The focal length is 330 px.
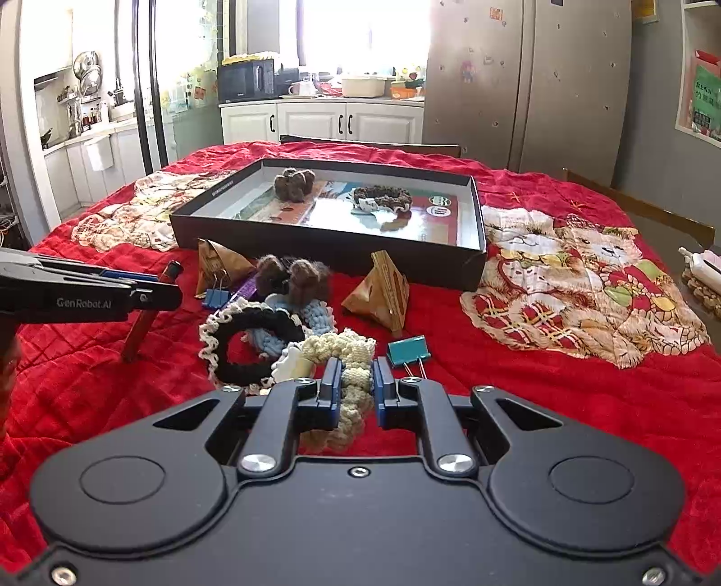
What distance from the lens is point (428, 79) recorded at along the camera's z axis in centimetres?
120.8

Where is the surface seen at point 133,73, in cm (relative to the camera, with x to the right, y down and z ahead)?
(-124.9, -116.5, 127.4)

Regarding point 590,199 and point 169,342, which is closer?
point 169,342

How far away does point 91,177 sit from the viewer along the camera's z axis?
2380mm

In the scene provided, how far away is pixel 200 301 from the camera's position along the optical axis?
0.267m

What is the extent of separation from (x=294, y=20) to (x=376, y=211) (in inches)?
91.81

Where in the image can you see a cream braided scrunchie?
(347, 370)

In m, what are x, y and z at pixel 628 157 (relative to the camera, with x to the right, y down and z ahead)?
(1.214, -0.564, 1.058)

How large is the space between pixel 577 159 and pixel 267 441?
1.581 meters

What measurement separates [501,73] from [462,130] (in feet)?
1.042

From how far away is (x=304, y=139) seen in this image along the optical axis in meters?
0.794

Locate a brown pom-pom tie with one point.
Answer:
[291, 275]

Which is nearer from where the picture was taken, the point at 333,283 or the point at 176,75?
the point at 333,283

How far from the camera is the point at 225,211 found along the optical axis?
1.325 ft

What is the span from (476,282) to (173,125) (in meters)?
2.264

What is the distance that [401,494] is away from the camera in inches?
1.91

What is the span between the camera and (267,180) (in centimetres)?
49.0

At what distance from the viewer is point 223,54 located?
1883mm
